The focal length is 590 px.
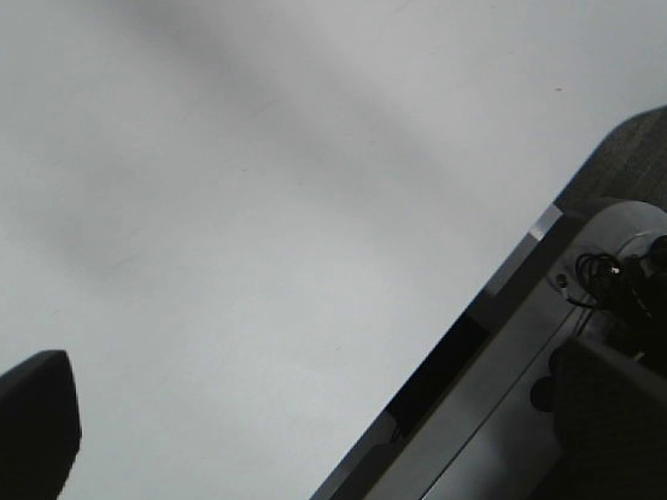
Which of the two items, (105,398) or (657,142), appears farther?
(657,142)

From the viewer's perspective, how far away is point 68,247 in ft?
0.828

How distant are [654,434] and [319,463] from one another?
0.230m

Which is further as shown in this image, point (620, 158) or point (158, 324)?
point (620, 158)

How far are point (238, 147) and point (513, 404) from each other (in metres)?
0.376

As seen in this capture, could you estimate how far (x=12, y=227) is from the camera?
24.5 cm

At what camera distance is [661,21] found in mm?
307

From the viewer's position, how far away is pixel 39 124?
24.0cm

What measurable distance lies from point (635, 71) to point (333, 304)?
7.65 inches

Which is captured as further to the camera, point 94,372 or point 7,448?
point 94,372

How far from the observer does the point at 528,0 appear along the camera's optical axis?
11.27 inches

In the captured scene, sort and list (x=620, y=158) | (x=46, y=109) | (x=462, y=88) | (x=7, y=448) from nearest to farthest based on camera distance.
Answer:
(x=7, y=448)
(x=46, y=109)
(x=462, y=88)
(x=620, y=158)

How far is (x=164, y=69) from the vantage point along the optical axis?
250mm

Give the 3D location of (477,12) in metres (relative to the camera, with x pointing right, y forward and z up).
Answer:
(0.068, 0.281, 0.112)

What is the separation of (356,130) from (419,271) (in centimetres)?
7.7

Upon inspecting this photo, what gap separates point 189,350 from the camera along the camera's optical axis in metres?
0.275

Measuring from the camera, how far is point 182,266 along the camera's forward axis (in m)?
0.266

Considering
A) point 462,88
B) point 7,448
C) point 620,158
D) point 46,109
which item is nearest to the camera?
point 7,448

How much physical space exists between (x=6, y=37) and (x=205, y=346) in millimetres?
154

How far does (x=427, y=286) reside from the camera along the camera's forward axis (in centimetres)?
30.1

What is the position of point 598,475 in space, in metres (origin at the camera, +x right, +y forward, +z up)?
(0.047, 0.110, -0.040)

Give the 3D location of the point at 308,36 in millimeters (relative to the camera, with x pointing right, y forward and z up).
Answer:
(-11, 263, 96)

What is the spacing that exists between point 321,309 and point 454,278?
7.0 centimetres
